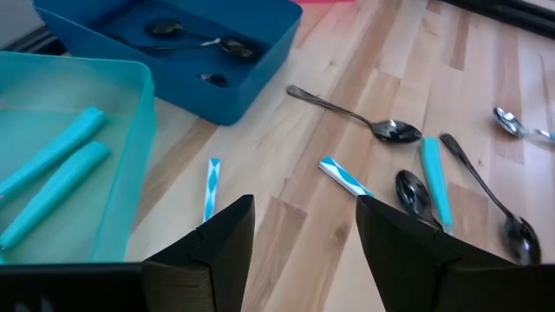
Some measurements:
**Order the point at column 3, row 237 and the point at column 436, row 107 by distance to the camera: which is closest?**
The point at column 3, row 237

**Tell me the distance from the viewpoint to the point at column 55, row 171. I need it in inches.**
10.3 inches

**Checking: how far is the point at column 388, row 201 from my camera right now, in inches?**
11.7 inches

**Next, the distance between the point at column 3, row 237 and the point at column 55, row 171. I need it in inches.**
2.6 inches

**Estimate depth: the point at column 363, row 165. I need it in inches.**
12.5 inches

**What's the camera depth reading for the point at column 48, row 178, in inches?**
10.1 inches

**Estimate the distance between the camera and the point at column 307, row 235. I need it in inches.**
10.4 inches

